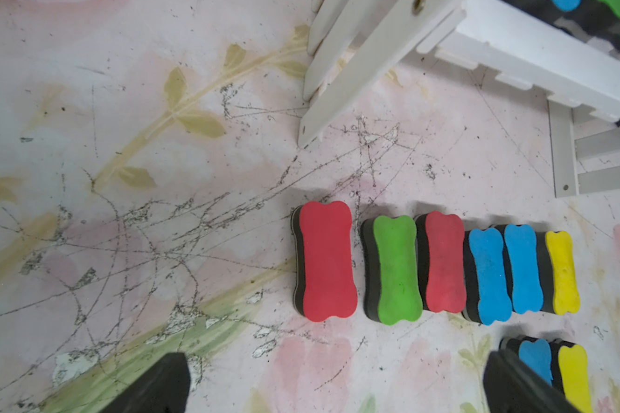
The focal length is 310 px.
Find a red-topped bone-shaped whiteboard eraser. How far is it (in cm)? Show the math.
Location: (325, 295)
Opposite edges: (297, 262), (351, 260)
Size in pixels = √((351 − 297)² + (262 − 260)²) = 54 px
Actual size ≈ 3.6 cm
Depth = focal length × actual size ÷ size in pixels = 310 × 3.6 ÷ 54 = 20.7 cm
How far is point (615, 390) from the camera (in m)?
0.33
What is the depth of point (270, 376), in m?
0.20
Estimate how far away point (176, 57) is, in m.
0.21
